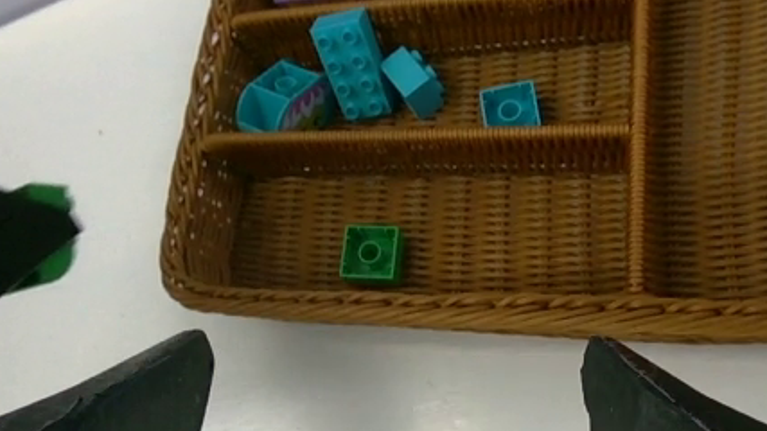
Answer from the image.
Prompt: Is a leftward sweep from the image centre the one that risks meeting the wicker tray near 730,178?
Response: no

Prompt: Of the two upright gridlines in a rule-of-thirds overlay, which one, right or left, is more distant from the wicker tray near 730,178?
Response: left

